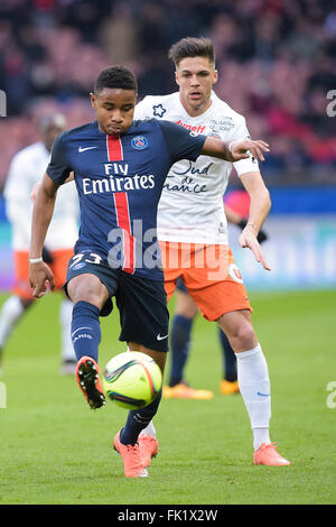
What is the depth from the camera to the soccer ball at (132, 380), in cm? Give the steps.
Edge pixels: (102, 380), (162, 380)
Actual size across the line of sight ≈ 28.5 cm
Size in the image = 162 - 102 = 60 px
Focal length ≈ 1890 px
Distance = focal length × actual size / size in the image = 1890 × 28.5 / 60 = 897.8 cm
